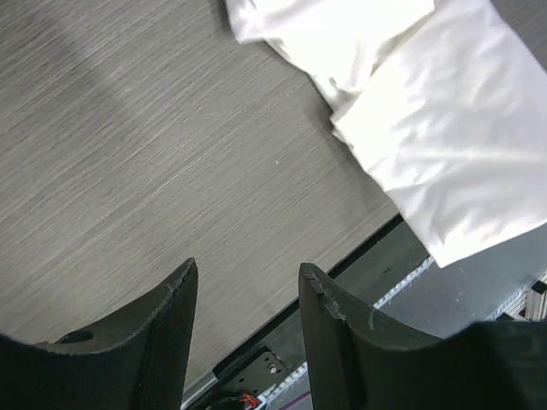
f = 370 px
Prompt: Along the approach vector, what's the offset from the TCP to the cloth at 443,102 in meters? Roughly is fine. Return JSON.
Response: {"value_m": 0.20}

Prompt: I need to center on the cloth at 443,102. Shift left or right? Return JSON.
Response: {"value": "right"}

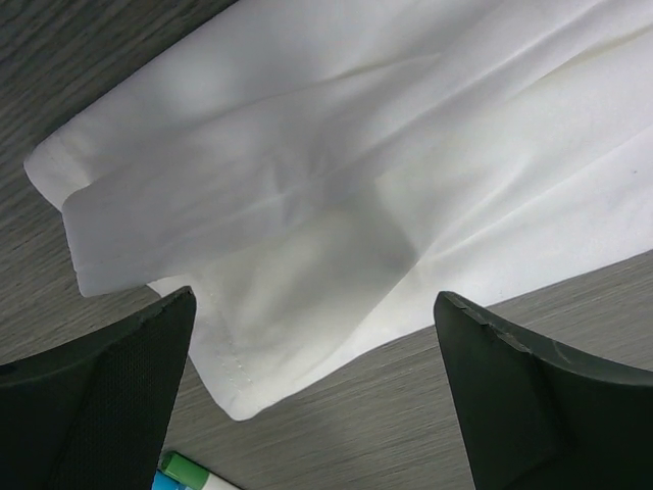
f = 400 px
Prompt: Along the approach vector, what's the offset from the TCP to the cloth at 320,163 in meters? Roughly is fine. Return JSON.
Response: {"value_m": 0.03}

